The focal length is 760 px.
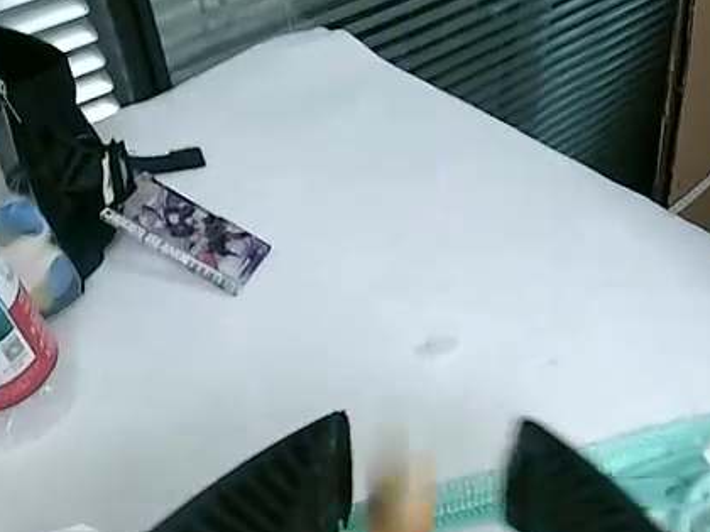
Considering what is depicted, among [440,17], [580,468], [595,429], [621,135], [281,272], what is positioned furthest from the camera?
[621,135]

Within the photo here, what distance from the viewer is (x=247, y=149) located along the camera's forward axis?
0.608 meters

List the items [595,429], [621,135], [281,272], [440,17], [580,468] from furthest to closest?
[621,135]
[440,17]
[281,272]
[595,429]
[580,468]

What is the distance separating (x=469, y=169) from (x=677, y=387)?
0.749ft

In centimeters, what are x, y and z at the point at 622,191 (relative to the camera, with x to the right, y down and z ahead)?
(18.9, -5.2, 53.2)

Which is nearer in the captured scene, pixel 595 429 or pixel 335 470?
pixel 335 470

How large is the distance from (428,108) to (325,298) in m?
0.221

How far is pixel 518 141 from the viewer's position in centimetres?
58.6

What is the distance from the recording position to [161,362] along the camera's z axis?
1.497 feet

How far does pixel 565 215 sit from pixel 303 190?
0.619ft

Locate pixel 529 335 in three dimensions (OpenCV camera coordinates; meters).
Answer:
(0.104, 0.041, 0.447)

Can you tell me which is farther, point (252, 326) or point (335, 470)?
point (252, 326)

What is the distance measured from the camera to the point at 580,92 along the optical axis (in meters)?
1.073

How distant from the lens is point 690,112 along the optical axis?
41.55 inches

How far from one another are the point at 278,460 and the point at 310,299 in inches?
14.37

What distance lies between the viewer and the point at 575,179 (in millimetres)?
546

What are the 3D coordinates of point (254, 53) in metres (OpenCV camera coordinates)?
(-0.091, -0.193, 0.715)

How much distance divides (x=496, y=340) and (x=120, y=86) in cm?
40.6

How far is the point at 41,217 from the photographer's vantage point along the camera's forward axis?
1.455 feet

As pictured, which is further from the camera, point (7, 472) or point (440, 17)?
point (440, 17)

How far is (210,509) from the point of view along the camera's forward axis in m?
0.105

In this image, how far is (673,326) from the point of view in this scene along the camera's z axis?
0.443 meters

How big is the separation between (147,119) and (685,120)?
2.467ft
